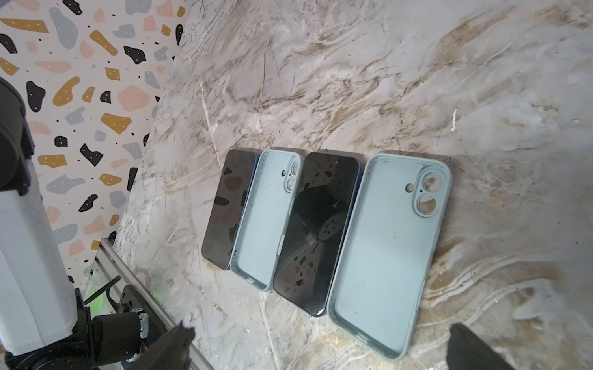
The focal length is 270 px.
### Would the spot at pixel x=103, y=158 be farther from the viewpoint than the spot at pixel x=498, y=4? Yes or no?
Yes

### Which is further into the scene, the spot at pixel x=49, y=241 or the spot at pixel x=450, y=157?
The spot at pixel x=49, y=241

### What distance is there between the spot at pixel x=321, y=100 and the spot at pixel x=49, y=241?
Roughly 30.6 centimeters

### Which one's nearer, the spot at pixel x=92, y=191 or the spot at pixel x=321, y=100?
The spot at pixel x=321, y=100

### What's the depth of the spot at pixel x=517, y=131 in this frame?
Roughly 18.0 centimeters

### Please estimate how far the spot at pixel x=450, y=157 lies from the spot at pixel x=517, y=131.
Roughly 4.6 centimeters

